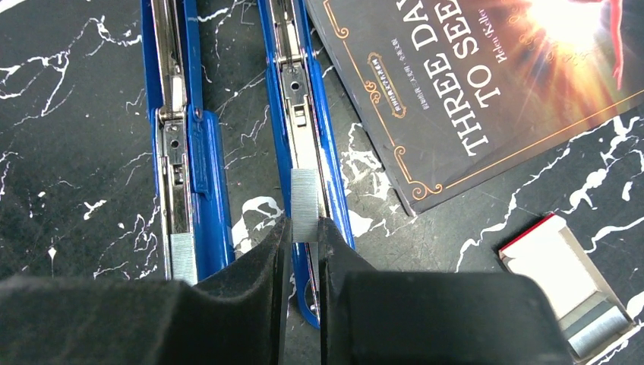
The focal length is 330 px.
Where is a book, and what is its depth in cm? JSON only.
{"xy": [481, 79], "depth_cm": 18.3}
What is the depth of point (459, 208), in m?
0.190
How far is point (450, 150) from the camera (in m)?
0.182
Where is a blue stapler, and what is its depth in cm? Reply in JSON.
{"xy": [186, 138], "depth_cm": 16.4}
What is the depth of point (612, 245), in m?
0.190
